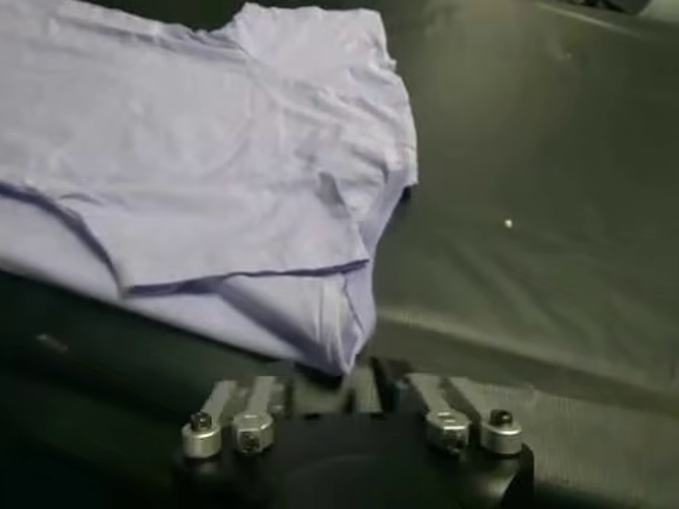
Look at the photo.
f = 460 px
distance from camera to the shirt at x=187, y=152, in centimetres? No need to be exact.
36 centimetres
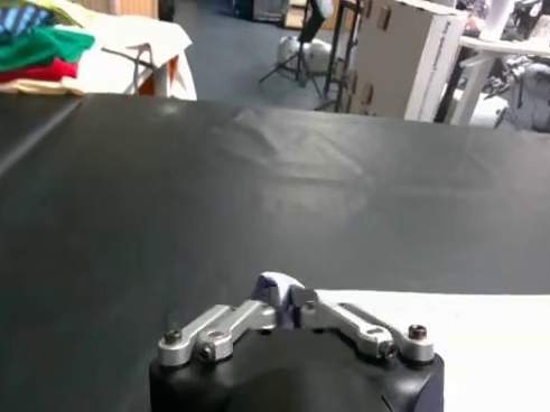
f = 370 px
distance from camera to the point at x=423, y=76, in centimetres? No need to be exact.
121 centimetres
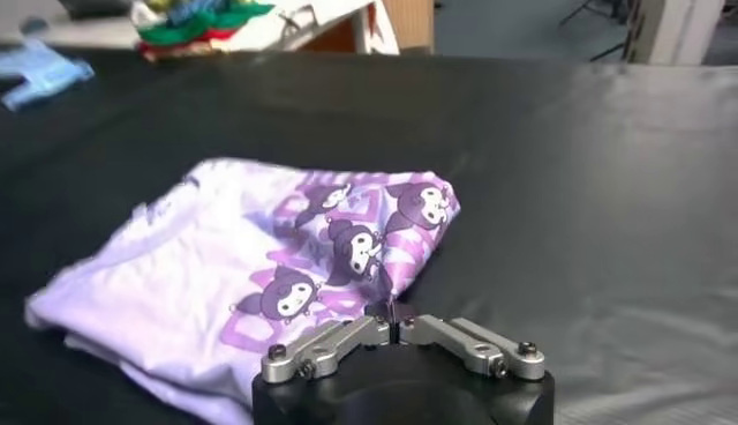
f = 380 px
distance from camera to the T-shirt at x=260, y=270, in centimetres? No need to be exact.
29 centimetres
